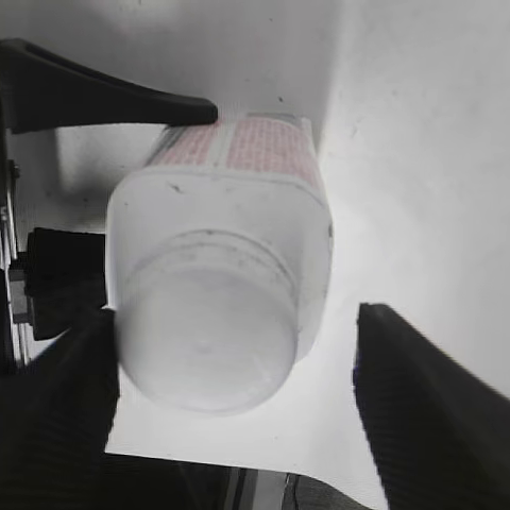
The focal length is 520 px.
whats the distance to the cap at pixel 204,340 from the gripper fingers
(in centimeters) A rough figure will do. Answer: 2
